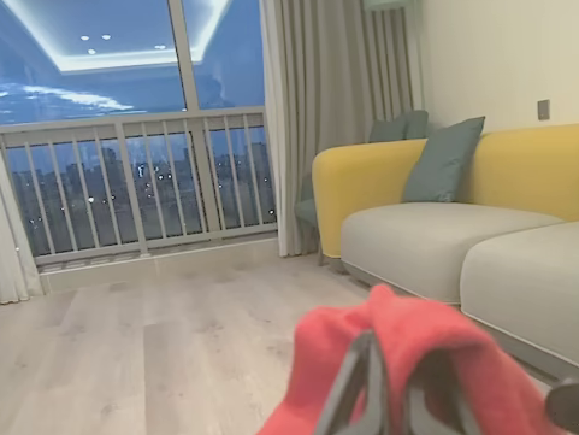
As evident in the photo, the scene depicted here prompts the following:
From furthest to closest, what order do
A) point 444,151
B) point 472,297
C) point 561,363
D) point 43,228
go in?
point 43,228 → point 444,151 → point 472,297 → point 561,363

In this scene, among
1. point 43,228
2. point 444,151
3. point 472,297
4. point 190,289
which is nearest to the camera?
point 472,297

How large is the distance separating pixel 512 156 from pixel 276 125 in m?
1.952

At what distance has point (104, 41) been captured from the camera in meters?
4.179

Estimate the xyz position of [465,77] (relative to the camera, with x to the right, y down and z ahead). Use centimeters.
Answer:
(108.2, -87.4, 362.0)

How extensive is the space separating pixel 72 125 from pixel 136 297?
1.272m

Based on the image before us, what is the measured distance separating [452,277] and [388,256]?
1.786 feet

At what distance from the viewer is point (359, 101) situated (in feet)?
13.910

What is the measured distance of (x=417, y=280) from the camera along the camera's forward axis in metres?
2.237

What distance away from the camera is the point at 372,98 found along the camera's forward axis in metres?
4.266

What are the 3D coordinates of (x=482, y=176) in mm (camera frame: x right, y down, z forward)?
(936, -209, 2815)

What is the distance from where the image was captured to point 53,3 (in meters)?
4.102

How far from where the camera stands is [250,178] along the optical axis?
174.03 inches

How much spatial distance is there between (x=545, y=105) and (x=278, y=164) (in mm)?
1904

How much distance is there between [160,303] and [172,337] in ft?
2.213

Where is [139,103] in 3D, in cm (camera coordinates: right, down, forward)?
(-96.2, -73.9, 423.8)

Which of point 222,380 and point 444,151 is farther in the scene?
point 444,151

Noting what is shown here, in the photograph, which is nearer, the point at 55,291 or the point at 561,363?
the point at 561,363

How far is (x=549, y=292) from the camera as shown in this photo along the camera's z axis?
1.433 metres

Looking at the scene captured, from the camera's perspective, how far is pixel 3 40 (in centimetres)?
401.7

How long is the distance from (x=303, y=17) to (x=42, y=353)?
2.674 metres

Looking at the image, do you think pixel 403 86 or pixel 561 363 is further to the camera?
pixel 403 86

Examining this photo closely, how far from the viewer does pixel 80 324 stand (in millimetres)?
3036
